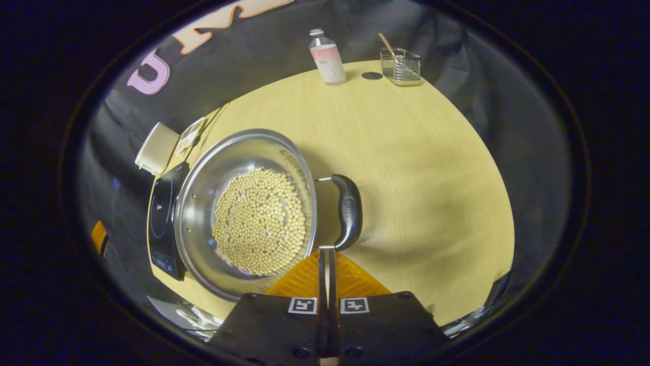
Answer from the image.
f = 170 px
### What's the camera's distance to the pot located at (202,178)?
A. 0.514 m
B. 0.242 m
B

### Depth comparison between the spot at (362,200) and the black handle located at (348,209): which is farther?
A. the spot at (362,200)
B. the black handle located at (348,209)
A

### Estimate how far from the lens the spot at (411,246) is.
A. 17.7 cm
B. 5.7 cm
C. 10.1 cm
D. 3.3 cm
A

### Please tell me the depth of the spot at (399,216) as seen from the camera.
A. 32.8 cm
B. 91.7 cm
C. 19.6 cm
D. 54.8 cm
C

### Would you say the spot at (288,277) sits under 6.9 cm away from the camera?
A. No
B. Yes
A

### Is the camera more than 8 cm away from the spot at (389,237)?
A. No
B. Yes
B

